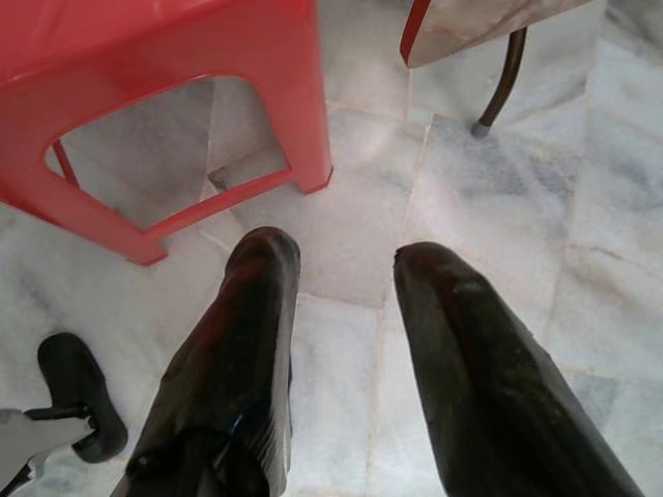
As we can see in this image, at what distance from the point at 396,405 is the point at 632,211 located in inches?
19.84

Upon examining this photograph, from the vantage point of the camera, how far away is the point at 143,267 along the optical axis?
610 millimetres

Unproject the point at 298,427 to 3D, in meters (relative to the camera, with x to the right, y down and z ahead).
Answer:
(-0.048, 0.269, 0.603)

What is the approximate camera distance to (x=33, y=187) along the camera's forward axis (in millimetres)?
326

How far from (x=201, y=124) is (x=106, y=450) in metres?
0.491

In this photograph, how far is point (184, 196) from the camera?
623 mm

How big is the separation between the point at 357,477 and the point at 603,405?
0.405 metres

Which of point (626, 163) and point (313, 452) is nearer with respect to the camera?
point (313, 452)

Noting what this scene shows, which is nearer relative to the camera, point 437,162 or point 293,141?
point 293,141

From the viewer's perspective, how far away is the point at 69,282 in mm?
600

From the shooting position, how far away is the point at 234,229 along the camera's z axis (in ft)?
2.043

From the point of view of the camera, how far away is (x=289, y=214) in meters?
0.630

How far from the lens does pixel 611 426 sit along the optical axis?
646mm

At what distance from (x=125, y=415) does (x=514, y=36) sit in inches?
29.12

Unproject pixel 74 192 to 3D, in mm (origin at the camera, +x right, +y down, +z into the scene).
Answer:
(-234, -47, 371)

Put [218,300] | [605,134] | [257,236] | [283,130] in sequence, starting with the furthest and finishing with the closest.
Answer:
[605,134] → [283,130] → [257,236] → [218,300]

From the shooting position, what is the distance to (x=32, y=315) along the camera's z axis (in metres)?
0.593

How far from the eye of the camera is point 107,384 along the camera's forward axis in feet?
1.950

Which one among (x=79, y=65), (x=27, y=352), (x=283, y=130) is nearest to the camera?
(x=79, y=65)

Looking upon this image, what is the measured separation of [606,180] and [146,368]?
0.785 metres

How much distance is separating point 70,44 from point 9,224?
0.527 metres

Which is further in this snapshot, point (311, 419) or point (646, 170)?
point (646, 170)

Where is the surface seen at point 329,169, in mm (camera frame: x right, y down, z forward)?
(-2, -109, 600)
